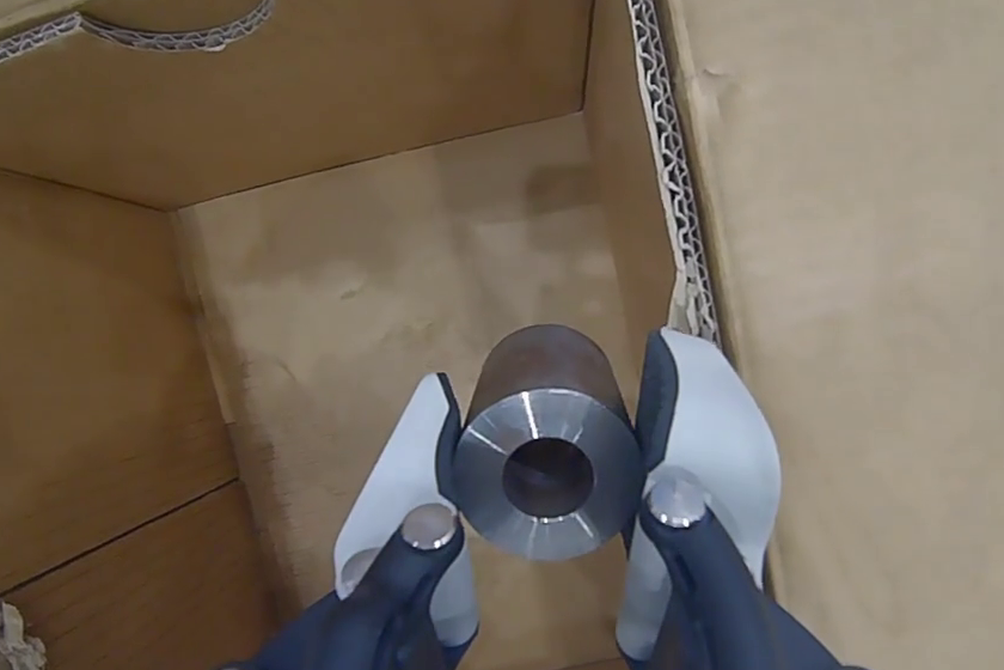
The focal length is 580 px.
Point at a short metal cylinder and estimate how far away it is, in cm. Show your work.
Location: (545, 457)
Edges: (458, 443), (637, 443)
Span in pixels = 637 − 458 = 179 px
Real span ≈ 3.2 cm
Distance = focal length × real span / span in pixels = 580 × 3.2 / 179 = 10.4 cm
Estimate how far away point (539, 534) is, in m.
0.11
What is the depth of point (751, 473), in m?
0.10
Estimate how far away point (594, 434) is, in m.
0.10
